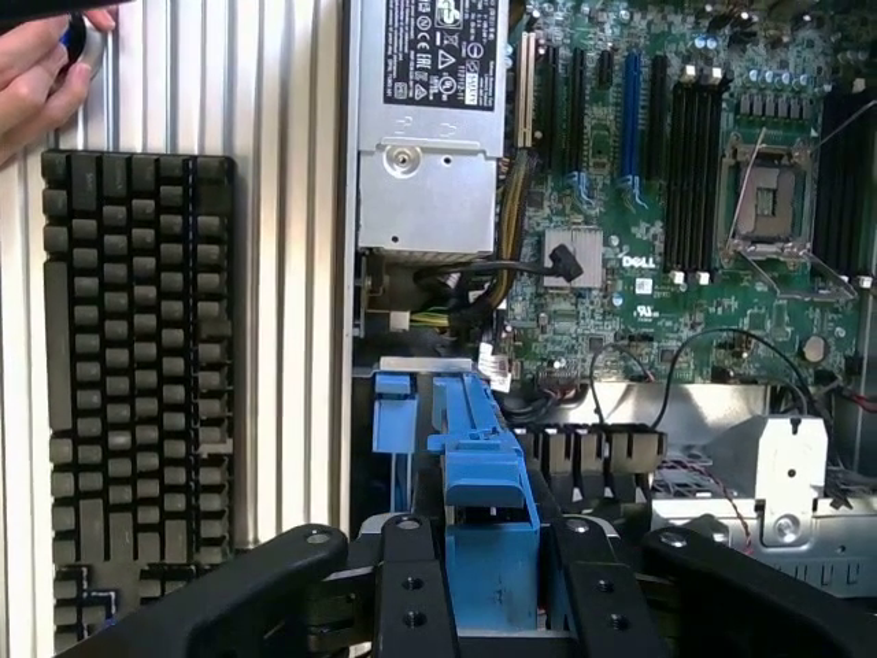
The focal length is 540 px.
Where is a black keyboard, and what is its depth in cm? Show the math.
Pixel: (139, 225)
Edge pixels: (48, 400), (232, 400)
Size in pixels = 232 - 48 = 184 px
Physical size ≈ 12.2 cm
Depth = focal length * physical size / size in pixels = 540 * 12.2 / 184 = 35.8 cm
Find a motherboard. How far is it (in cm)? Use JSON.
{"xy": [702, 137], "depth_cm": 40.7}
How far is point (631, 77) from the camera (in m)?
0.394
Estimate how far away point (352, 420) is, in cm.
27.1
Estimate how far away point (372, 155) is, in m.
0.242
